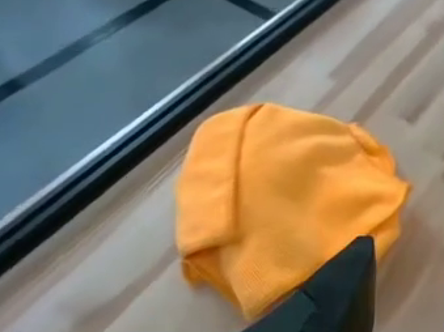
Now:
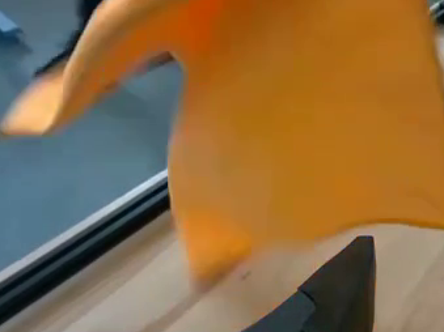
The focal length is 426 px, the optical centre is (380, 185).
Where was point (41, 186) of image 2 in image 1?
[26, 162]
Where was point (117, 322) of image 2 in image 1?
[97, 287]
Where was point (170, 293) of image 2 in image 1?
[150, 253]
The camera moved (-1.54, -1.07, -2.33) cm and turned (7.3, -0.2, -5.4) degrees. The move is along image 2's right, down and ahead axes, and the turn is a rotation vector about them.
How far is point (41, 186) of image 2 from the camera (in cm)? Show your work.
Same point in image 1: (26, 162)
Lens distortion: too large to triangulate
Depth by eye ≈ 140.8 cm
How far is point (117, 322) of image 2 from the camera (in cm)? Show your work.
Same point in image 1: (97, 287)
Lens distortion: small
Corrected for the turn = (97, 287) rotated by (-7.3, 0.2, 5.4) degrees = (78, 318)
Shift in x = 78 - 117 = -39 px
Pixels from centre = 78 - 380 = -302 px
Depth = (focal length · move right - pixels from centre · move ahead) / shift = (426 · (-1.54) - (-302) · (-2.33)) / (-39) = (-656.04 - 703.66) / (-39) = -1359.7 / (-39) = 34.9 cm
